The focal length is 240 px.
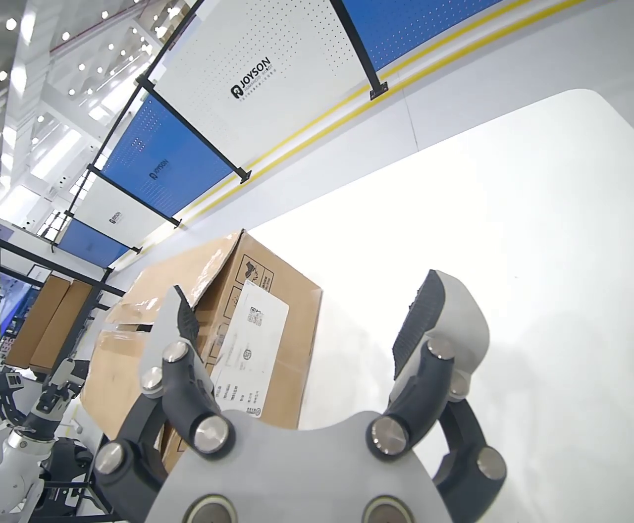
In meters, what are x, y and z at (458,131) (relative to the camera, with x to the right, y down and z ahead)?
(0.711, -0.642, 1.150)

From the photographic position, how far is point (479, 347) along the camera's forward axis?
7.8cm

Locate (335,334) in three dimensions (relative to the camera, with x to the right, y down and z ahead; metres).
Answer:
(0.028, 0.102, 0.330)

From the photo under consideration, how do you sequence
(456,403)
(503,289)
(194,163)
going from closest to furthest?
(456,403) < (503,289) < (194,163)

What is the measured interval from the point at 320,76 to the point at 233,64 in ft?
2.177

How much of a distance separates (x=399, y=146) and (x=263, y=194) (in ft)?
3.916

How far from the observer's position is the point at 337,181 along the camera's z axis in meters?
1.559

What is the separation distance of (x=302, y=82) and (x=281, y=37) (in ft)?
1.074

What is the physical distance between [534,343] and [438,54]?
6.853 ft

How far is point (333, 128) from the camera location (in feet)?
6.434

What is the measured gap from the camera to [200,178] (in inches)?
92.18

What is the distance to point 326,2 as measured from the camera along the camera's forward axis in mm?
1382

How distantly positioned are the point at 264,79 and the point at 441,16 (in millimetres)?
1279

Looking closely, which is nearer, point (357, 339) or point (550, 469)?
point (550, 469)

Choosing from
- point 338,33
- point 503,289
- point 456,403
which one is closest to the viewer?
point 456,403

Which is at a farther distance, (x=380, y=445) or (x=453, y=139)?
(x=453, y=139)

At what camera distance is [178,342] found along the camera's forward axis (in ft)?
0.262

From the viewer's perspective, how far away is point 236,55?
1672 mm

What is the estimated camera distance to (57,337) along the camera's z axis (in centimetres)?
70.6

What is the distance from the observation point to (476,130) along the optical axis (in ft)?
1.107

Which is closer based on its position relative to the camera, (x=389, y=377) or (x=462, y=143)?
(x=389, y=377)

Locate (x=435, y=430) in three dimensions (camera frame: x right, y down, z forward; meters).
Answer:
(0.113, 0.160, 0.223)

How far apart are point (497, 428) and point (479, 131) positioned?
0.367 m
